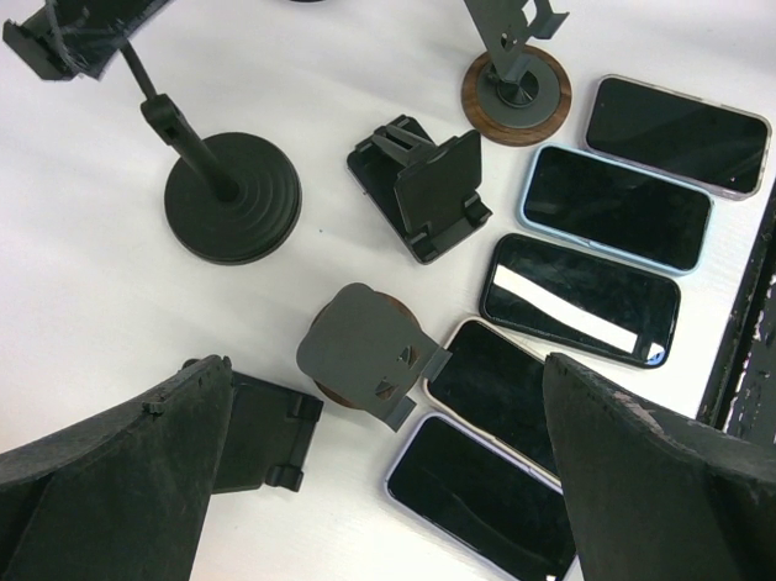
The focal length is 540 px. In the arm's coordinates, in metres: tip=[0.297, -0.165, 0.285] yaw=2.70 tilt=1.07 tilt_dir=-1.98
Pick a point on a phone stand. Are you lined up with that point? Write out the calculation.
Phone stand: pixel (417, 178)
Going straight down, the gripper lands at: (406, 385)
Gap right in the image ≈ 0.011 m
Gap up in the image ≈ 0.132 m
Image right, in the arm's axes = (cos(yaw), sin(yaw)) = (cos(2.70), sin(2.70)) = (-0.904, 0.427)
Image up, in the arm's axes = (-sin(yaw), cos(yaw)) = (-0.427, -0.904)
Move = gap right × image right + gap up × image up = 0.011 × (-0.904, 0.427) + 0.132 × (-0.427, -0.904) = (-0.066, -0.115) m
Goal = tip + move = (0.297, -0.165) + (-0.066, -0.115) = (0.231, -0.280) m
Distance to move = √((-0.066)² + (-0.115)²) = 0.133 m
Lined up (within 0.02 m)? 0.133 ≥ 0.02, so no
